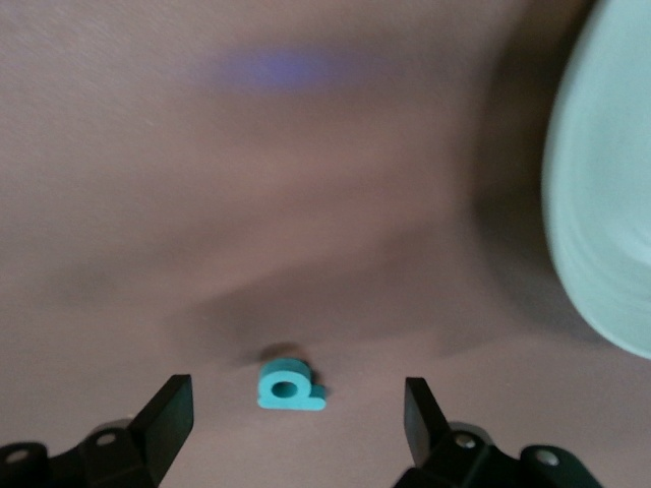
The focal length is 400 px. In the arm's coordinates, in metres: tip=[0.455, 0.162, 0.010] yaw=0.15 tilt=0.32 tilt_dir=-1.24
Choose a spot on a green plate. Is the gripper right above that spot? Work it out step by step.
Green plate: pixel (597, 153)
Going straight down, the gripper lands at: (301, 370)
Error right in the image ≈ 0.108 m
Error up in the image ≈ 0.094 m
Image right, in the arm's axes = (cos(yaw), sin(yaw)) = (cos(0.15), sin(0.15)) = (0.989, 0.149)
Image up, in the arm's axes = (-sin(yaw), cos(yaw)) = (-0.149, 0.989)
Move = error right * image right + error up * image up = 0.108 * (0.989, 0.149) + 0.094 * (-0.149, 0.989) = (0.093, 0.109) m
Goal = tip + move = (0.455, 0.162) + (0.093, 0.109) = (0.548, 0.271) m
Length of the move = sqrt(0.093^2 + 0.109^2) = 0.143 m
Lined up (within 0.02 m)? 0.143 >= 0.02, so no
